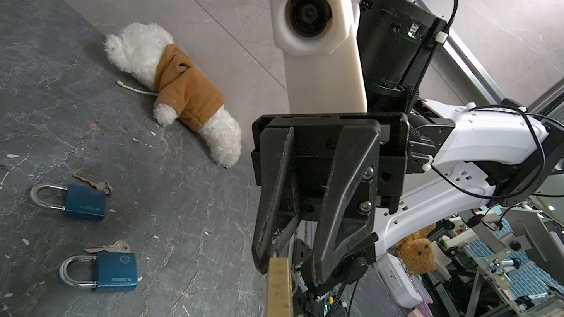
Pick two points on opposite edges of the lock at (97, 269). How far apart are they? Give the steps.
Physical size ≈ 3.6 cm
Opposite edges: (97, 252), (98, 292)
Apparent size = √((98 − 97)² + (292 − 252)²) = 40 px
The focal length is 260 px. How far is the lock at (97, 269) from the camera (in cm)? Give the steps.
Depth = focal length × physical size / apparent size = 260 × 3.6 / 40 = 23.4 cm
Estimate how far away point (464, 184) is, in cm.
39.7
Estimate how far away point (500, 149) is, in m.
0.329
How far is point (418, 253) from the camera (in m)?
0.897
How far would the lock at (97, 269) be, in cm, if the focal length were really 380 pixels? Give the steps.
Depth = focal length × physical size / apparent size = 380 × 3.6 / 40 = 34.2 cm
